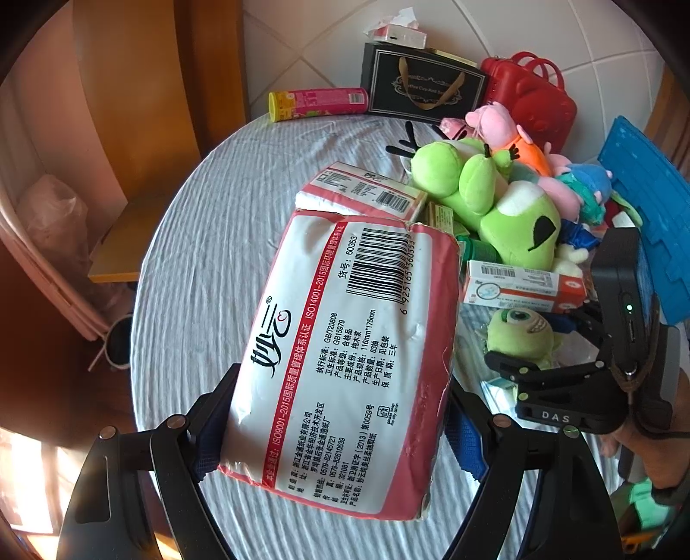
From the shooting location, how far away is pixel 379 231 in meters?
0.099

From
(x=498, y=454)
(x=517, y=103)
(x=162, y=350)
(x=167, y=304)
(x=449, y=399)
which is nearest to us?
(x=498, y=454)

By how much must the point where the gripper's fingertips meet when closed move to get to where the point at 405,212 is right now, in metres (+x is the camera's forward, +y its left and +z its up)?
(0.112, -0.063, 0.114)

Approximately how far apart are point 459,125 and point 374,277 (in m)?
0.512

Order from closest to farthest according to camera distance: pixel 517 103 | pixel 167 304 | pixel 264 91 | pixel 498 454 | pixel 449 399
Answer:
1. pixel 498 454
2. pixel 449 399
3. pixel 167 304
4. pixel 517 103
5. pixel 264 91

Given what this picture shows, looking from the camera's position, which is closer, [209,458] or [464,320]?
[209,458]

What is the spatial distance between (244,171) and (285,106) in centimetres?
20.1

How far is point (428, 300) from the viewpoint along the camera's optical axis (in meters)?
0.088

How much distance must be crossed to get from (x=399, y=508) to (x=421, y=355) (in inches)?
2.08

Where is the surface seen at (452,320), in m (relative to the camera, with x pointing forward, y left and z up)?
(0.086, -0.039, -0.009)

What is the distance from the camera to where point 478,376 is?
21.4 centimetres

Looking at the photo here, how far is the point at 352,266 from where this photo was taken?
0.309ft

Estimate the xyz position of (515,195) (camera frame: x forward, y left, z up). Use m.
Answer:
(0.222, -0.184, 0.104)

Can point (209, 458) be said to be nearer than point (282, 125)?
Yes

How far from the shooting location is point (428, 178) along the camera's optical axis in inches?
10.18

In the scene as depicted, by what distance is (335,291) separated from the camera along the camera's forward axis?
0.091 m

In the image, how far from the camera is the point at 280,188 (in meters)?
0.334

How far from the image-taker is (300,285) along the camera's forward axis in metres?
0.094

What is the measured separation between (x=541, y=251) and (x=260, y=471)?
0.288m

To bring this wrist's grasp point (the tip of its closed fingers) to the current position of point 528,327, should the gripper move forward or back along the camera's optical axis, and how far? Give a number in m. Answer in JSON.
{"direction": "forward", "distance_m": 0.051}

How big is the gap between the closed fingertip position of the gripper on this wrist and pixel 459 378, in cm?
14.1

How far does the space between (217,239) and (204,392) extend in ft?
0.568

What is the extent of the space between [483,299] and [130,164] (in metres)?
0.841

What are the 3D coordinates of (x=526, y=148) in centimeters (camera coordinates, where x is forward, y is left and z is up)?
(31.2, -31.0, 24.3)

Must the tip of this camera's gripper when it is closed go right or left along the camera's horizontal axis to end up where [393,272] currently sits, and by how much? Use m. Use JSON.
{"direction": "right", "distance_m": 0.019}

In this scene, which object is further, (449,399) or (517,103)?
(517,103)

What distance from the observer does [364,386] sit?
0.259 ft
